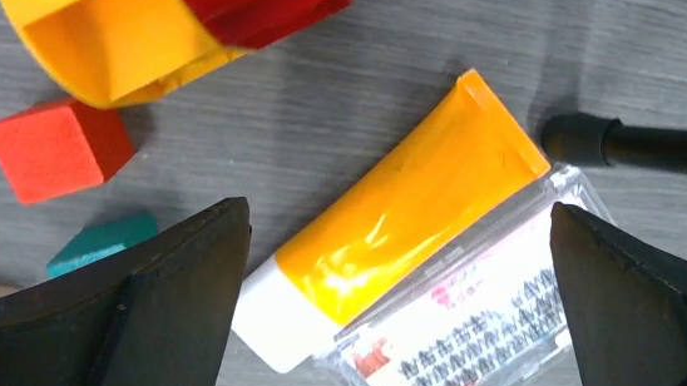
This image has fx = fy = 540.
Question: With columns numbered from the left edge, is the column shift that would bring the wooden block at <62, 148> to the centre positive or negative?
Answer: positive

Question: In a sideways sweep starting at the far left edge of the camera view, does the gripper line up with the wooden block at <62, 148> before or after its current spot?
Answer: before

